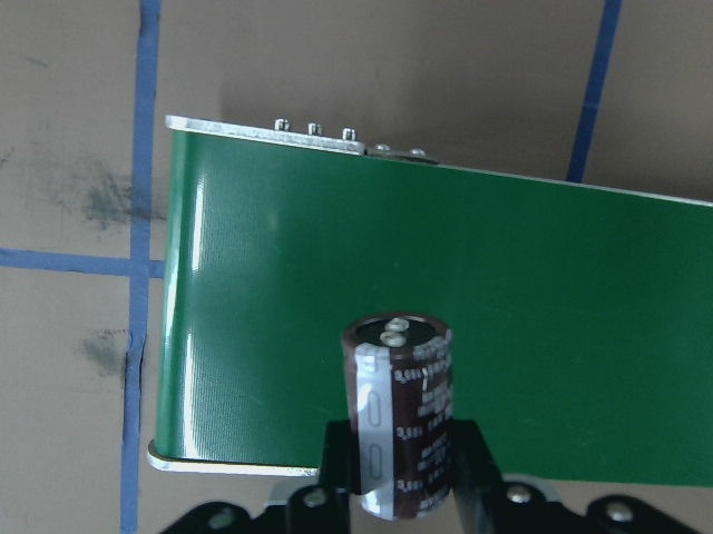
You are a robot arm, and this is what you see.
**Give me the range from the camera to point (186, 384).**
About 23.3 centimetres from the camera.

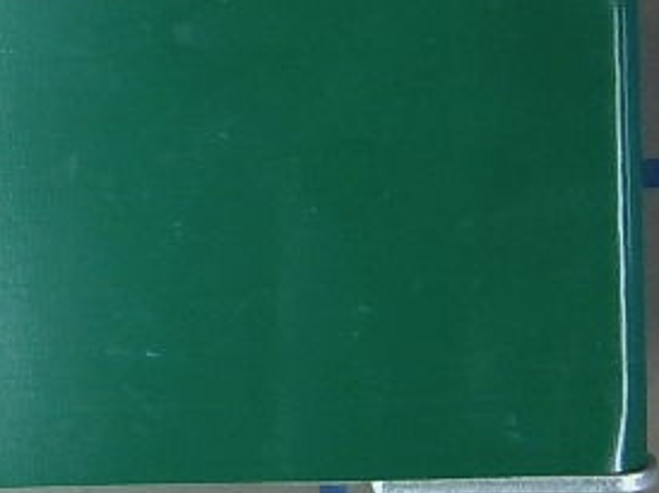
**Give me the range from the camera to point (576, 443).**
About 33.9 centimetres from the camera.

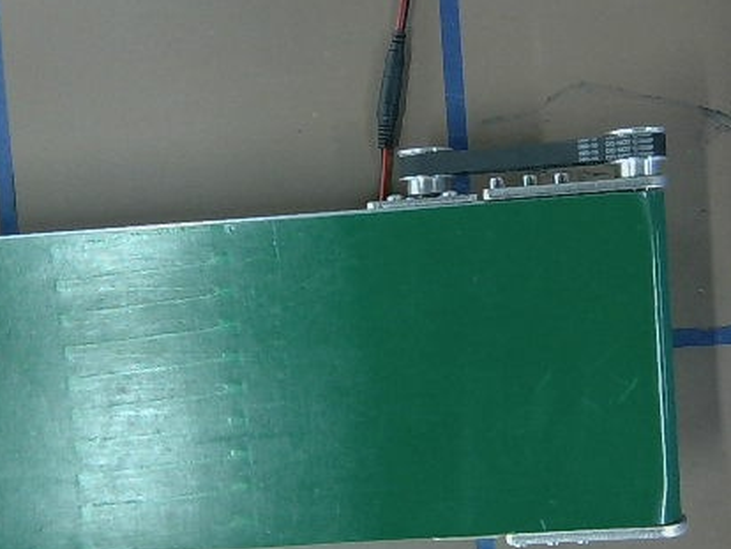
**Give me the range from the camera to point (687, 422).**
About 41.2 centimetres from the camera.

